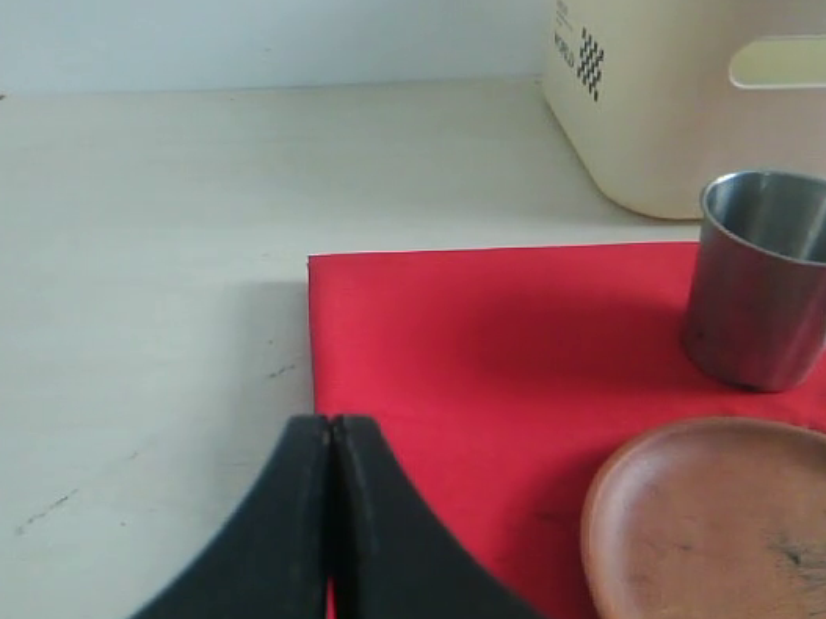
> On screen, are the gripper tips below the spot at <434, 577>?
no
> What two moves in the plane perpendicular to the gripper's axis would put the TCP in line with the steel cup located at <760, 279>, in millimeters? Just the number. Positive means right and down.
173, 44
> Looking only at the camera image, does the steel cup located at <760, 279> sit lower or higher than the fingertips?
higher
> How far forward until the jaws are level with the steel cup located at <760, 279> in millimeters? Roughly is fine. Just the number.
192
